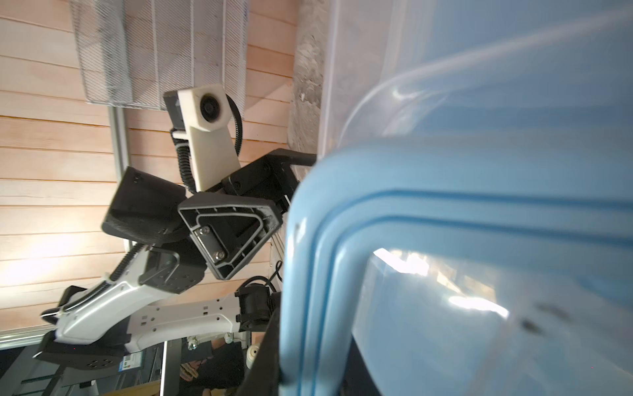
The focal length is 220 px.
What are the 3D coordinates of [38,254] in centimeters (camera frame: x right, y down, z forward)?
(-70.7, 15.4, 59.4)

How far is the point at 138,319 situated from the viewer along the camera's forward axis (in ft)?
1.30

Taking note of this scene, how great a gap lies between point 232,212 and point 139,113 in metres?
0.61

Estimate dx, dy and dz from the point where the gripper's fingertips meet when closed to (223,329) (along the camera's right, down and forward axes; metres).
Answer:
(-0.149, 0.194, 0.333)

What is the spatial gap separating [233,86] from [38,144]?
0.50 meters

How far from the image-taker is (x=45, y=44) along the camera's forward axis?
0.49m

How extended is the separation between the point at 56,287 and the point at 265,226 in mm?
866

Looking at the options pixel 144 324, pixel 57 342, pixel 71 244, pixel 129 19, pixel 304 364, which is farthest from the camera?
pixel 71 244

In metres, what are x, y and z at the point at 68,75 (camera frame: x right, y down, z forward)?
(-0.549, -0.263, 0.520)

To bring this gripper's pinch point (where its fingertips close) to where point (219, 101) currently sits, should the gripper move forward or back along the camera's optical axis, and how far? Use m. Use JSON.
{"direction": "forward", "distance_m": 0.094}

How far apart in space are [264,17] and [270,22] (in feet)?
0.06

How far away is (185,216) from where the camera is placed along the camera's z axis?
0.517 feet

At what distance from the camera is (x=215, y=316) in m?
0.43

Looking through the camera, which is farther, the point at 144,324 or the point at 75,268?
the point at 75,268

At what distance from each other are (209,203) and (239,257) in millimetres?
43

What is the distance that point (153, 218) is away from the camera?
22.1cm

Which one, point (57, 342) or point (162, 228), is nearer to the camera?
point (162, 228)

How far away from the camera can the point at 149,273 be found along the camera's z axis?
0.27m

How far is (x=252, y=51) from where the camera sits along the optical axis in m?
0.62

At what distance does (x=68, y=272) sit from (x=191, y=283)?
2.088ft

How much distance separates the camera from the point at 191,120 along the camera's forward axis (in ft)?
0.58

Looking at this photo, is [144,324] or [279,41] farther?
[279,41]

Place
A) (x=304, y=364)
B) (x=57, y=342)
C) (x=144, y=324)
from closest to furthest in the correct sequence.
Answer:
1. (x=304, y=364)
2. (x=57, y=342)
3. (x=144, y=324)

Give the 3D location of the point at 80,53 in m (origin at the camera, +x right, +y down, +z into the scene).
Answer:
(-0.433, -0.259, 0.433)

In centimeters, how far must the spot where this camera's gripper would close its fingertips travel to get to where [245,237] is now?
8.1

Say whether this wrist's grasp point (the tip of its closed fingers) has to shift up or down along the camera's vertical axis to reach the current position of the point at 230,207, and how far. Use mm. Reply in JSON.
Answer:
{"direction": "up", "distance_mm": 42}

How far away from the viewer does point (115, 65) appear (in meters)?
0.49
